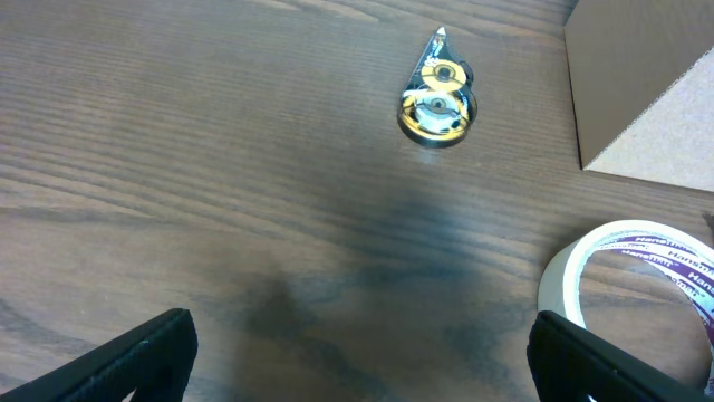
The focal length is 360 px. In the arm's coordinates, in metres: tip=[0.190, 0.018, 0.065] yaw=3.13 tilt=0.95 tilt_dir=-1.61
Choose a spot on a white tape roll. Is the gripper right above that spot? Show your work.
White tape roll: at (648, 240)
Spot straight below the gripper: (350, 356)
Error right in the image ≈ 0.144 m
Error up in the image ≈ 0.052 m
Image right, in the arm's axes = (cos(yaw), sin(yaw)) = (cos(3.13), sin(3.13)) = (-1.000, 0.012)
Image up, in the arm's axes = (-sin(yaw), cos(yaw)) = (-0.012, -1.000)
Move = error right · image right + error up · image up = 0.144 · (-1.000, 0.012) + 0.052 · (-0.012, -1.000) = (-0.145, -0.050) m
New position = tip + move = (0.190, 0.018) + (-0.145, -0.050) = (0.045, -0.032) m
Length of the move = √((-0.145)² + (-0.050)²) = 0.153 m
Lined up (within 0.02 m)? 0.153 ≥ 0.02, so no
